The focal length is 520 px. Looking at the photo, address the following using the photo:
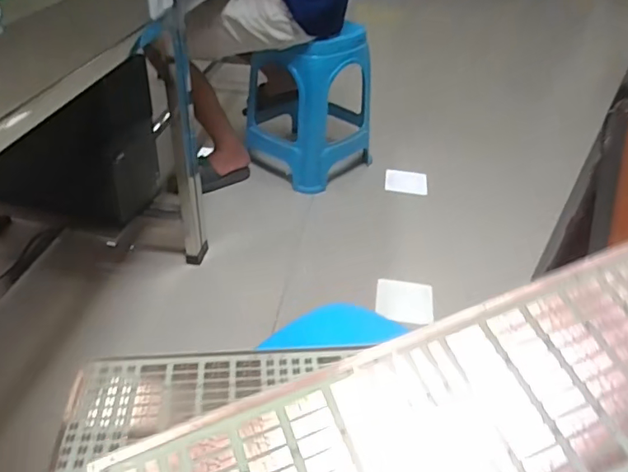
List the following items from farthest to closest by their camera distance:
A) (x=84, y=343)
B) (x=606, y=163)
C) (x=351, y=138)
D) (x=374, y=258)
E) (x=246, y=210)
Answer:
(x=351, y=138)
(x=246, y=210)
(x=374, y=258)
(x=84, y=343)
(x=606, y=163)

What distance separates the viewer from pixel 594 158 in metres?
0.613

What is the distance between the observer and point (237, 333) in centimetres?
113.6

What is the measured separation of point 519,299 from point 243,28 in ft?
3.845

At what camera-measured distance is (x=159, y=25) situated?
3.019 ft

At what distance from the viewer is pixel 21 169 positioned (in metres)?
1.071

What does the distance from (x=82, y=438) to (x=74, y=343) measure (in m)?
0.692

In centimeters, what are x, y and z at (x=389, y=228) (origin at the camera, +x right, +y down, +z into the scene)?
(21.2, -2.0, 145.1)

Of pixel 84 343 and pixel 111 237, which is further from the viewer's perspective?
pixel 111 237

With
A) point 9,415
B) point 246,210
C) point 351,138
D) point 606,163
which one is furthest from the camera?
point 351,138

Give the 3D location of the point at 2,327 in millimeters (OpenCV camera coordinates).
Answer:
(-638, 187, 1058)

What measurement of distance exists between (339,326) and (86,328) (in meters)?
0.743

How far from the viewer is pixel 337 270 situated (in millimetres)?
1301

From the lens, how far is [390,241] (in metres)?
1.384

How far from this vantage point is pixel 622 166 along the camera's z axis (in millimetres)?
570

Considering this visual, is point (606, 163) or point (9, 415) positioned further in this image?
point (9, 415)

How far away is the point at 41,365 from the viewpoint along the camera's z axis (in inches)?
39.46

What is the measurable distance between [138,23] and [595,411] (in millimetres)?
836

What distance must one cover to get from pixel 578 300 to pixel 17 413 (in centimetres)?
98.7

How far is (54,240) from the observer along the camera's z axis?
116.7 cm

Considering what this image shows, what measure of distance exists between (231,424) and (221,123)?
1352 mm

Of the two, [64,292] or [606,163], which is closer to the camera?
[606,163]

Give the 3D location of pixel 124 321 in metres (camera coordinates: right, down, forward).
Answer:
(-0.412, 0.185, 1.119)
